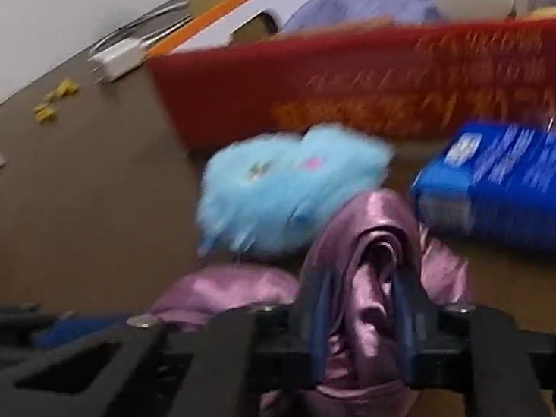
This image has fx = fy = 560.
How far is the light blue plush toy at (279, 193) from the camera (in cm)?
24.9
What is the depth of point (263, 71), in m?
0.303
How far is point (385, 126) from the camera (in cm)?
29.4
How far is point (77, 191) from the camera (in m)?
0.362
